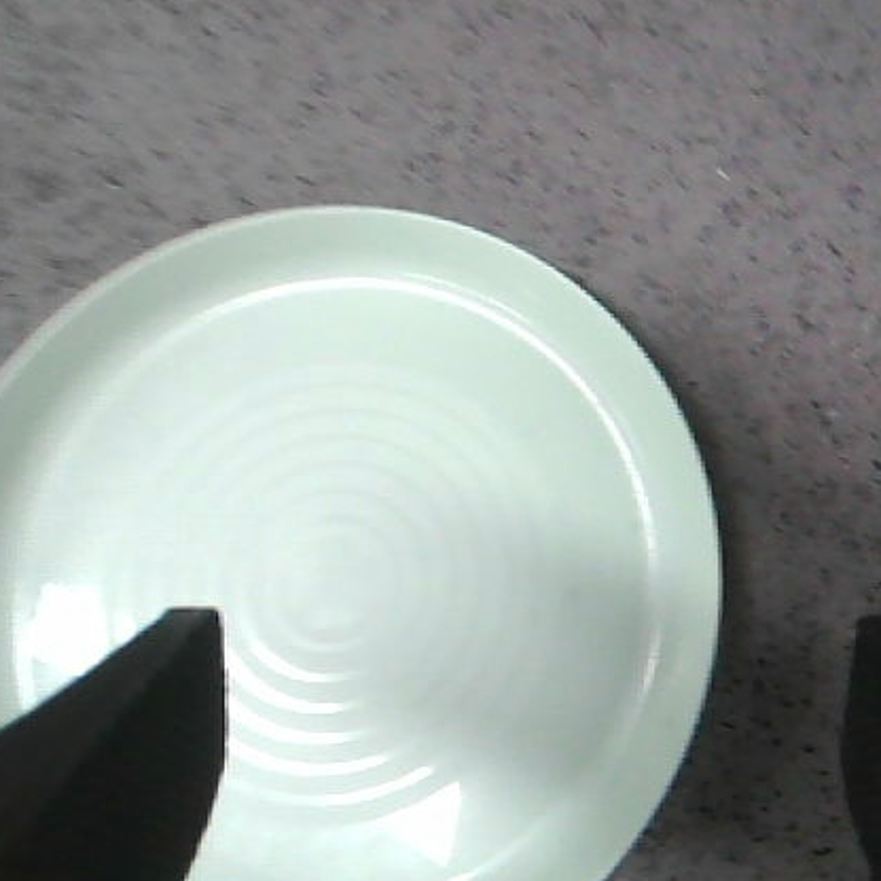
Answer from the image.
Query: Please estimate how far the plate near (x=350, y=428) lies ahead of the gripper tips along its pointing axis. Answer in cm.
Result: Around 15.4 centimetres to go.
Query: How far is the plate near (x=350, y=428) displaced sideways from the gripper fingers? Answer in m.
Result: 0.049 metres to the left.
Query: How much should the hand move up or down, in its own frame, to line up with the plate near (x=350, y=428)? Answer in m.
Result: Move 0.029 metres down.
